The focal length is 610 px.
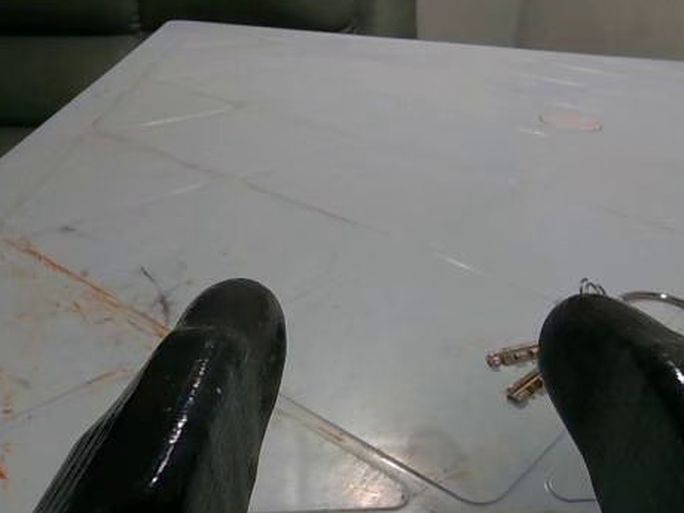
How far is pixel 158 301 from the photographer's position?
23.4cm

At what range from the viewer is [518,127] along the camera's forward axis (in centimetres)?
47.5

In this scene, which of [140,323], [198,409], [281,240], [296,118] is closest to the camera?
[198,409]

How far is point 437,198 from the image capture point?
33.5 centimetres

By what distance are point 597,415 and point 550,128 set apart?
43.1 cm

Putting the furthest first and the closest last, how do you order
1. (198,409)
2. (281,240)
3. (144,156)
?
(144,156) → (281,240) → (198,409)

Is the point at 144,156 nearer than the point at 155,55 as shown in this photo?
Yes

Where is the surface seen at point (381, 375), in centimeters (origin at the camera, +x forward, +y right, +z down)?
(20.0, 1.3, 3.9)

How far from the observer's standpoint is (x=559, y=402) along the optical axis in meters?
0.098

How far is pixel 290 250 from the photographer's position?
0.897 feet

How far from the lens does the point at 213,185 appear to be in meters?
0.337

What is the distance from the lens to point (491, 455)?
17.1 centimetres

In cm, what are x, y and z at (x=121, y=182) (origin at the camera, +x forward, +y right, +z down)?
(33.3, -11.8, -4.0)

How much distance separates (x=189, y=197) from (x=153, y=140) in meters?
0.095

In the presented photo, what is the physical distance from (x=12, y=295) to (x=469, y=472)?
0.177m

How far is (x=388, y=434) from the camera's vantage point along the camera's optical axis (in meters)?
0.177

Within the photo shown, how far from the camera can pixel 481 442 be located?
0.176 m

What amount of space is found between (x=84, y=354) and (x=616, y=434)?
0.174 m

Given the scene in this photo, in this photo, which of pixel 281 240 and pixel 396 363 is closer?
pixel 396 363

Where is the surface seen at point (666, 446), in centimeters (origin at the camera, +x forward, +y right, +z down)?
(6.6, 3.7, 2.1)

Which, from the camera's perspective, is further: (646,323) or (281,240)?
(281,240)

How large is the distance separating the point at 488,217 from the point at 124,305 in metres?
0.183
